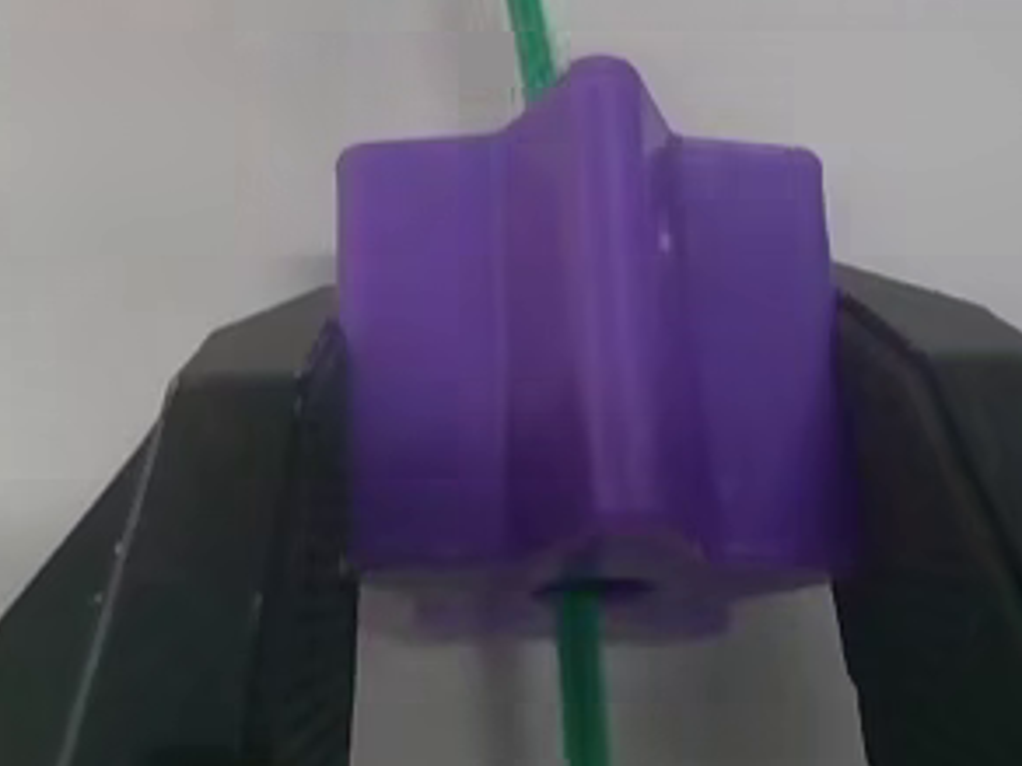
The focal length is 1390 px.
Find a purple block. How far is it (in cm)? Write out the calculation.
Location: (586, 295)
Edges: (350, 359), (832, 337)
Size in pixels = √((832 - 350)² + (359 - 337)²) = 483 px
Real size ≈ 2.9 cm
Depth = focal length · real size / size in pixels = 1390 · 2.9 / 483 = 8.3 cm
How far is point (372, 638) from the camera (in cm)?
9.6
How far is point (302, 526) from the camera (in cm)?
7.2
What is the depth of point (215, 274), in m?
0.104
